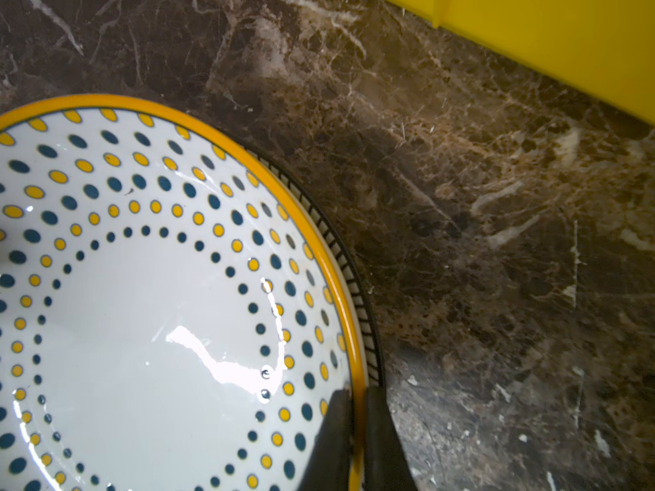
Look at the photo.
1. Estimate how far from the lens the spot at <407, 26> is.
It's about 5.2 inches away.
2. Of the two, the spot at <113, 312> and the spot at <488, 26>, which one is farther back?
Farther: the spot at <113, 312>
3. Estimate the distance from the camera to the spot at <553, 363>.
Maybe 4.6 inches.
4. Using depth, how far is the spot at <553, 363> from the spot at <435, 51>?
5.6 inches or so.
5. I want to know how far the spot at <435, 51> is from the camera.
About 5.1 inches.
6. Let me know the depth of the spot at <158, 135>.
Roughly 4.7 inches.
